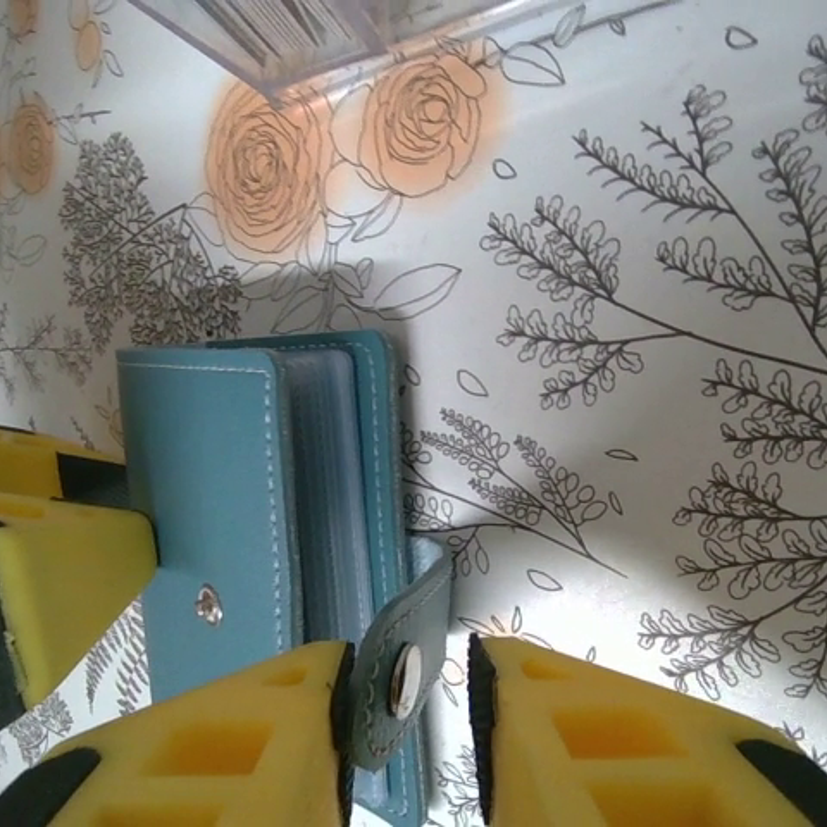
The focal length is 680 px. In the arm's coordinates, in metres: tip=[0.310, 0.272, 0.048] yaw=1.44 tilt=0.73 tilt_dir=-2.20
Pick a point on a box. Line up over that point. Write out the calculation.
Box: at (314, 52)
Spot straight below the gripper: (529, 593)
Offset right in the picture ≈ -0.045 m
Offset up in the picture ≈ 0.103 m
Picture right, in the arm's axes = (cos(yaw), sin(yaw)) = (cos(1.44), sin(1.44)) = (0.130, 0.991)
Picture up, in the arm's axes = (-sin(yaw), cos(yaw)) = (-0.991, 0.130)
Move = offset right × picture right + offset up × picture up = -0.045 × (0.130, 0.991) + 0.103 × (-0.991, 0.130) = (-0.108, -0.031) m
Goal = tip + move = (0.310, 0.272) + (-0.108, -0.031) = (0.202, 0.241) m
Length of the move = √((-0.108)² + (-0.031)²) = 0.112 m
Lined up before moving (within 0.02 m)? 0.112 ≥ 0.02, so no
